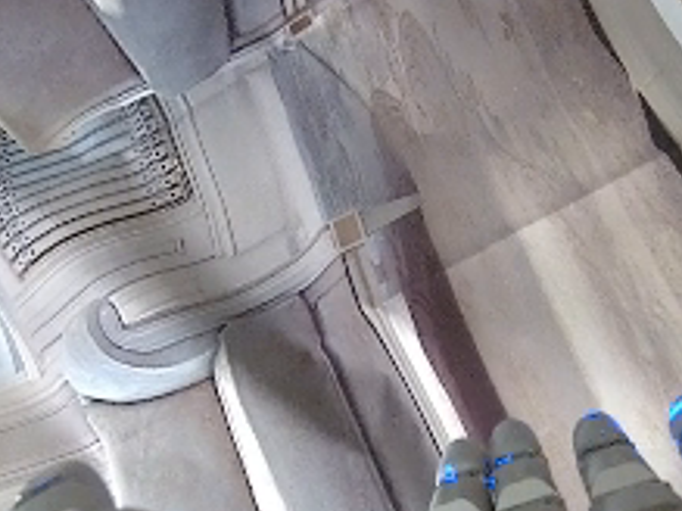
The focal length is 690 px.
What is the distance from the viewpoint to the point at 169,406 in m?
0.584

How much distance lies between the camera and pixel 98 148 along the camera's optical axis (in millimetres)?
658

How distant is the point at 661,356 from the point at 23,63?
60.3cm

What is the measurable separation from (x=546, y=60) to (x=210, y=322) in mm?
322

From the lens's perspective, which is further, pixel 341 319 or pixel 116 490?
pixel 116 490

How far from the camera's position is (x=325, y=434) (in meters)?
0.522

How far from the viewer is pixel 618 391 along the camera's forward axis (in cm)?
43.3

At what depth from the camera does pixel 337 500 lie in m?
0.514

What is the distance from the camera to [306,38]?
624 millimetres

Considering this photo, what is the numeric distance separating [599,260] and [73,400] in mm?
483

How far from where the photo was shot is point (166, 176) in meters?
0.637

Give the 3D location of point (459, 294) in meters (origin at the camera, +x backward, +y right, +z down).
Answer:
(-0.498, 0.085, 0.028)

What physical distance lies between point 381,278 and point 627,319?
176 millimetres

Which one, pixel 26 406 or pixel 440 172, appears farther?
pixel 26 406

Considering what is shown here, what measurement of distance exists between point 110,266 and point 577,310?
0.381 m

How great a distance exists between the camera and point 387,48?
1.950 ft

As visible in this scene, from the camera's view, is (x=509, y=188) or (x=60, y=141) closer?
(x=509, y=188)

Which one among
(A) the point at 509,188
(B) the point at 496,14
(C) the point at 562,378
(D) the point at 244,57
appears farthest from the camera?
(D) the point at 244,57

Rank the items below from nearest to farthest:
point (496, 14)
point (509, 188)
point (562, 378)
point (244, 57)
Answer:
point (562, 378)
point (509, 188)
point (496, 14)
point (244, 57)

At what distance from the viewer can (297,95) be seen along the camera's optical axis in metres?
0.612

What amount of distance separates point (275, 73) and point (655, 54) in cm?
30.0

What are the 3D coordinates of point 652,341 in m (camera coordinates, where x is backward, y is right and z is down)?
(-0.434, 0.197, 0.051)

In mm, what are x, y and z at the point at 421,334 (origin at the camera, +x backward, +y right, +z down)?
(-500, 59, 55)
